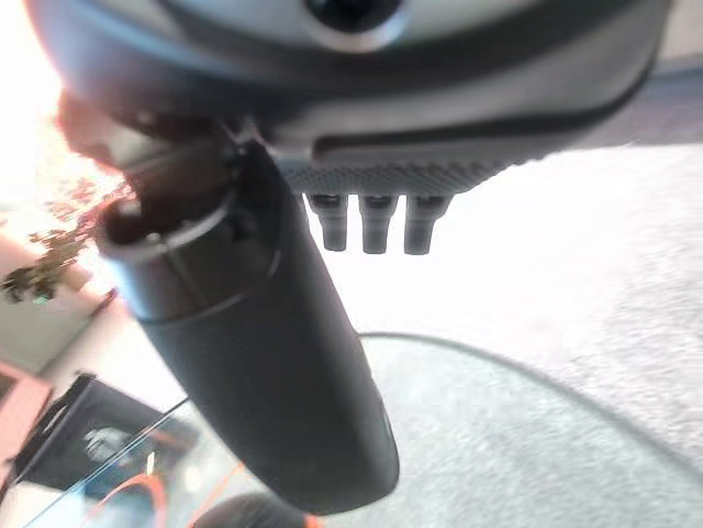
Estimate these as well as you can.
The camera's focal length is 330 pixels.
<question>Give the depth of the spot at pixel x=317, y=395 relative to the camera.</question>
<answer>7.0 centimeters</answer>
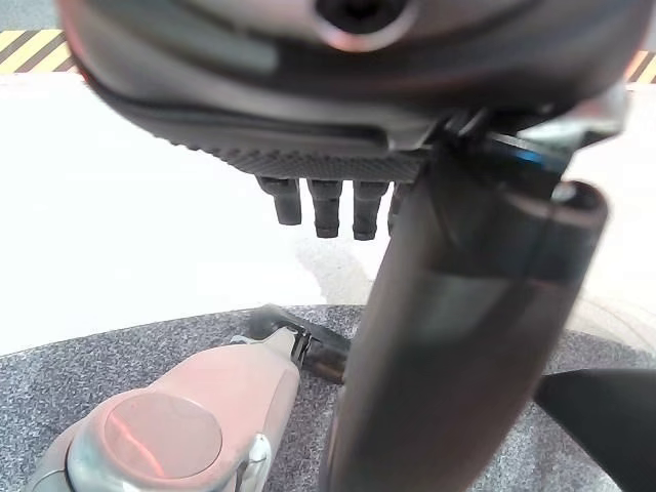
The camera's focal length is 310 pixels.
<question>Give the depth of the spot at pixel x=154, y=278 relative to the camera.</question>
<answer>49.4 centimeters</answer>
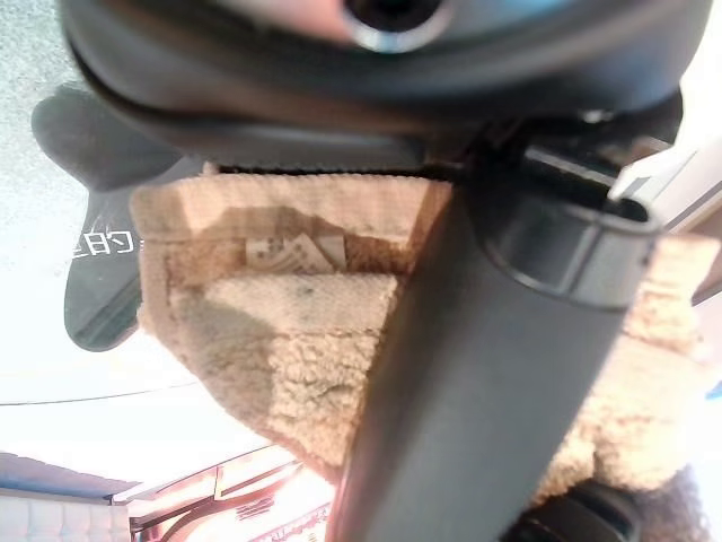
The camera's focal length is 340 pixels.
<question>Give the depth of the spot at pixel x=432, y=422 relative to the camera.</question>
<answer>6.4 centimeters</answer>
